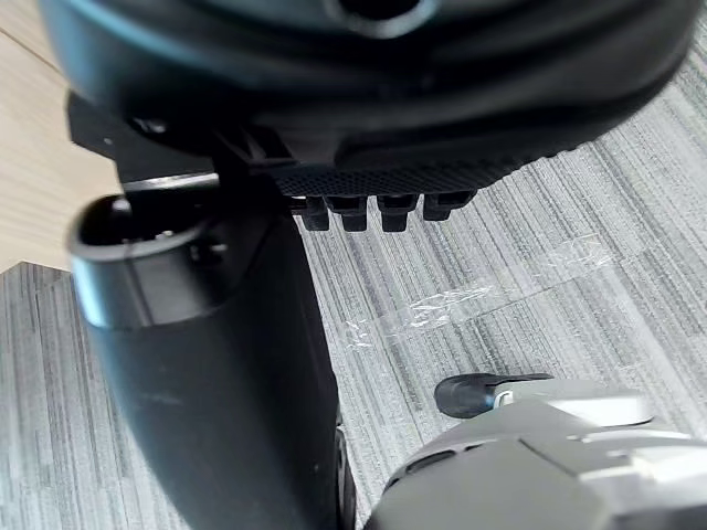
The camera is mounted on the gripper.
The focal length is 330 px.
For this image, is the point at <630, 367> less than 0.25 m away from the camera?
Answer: no
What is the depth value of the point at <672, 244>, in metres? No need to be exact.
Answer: Depth: 0.53 m.
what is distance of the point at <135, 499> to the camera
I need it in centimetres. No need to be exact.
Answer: 73 cm or so.
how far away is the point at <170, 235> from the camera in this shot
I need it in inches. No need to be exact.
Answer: That's 2 in.
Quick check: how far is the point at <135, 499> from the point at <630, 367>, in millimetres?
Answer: About 1010 mm.
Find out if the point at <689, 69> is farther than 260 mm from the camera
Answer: yes
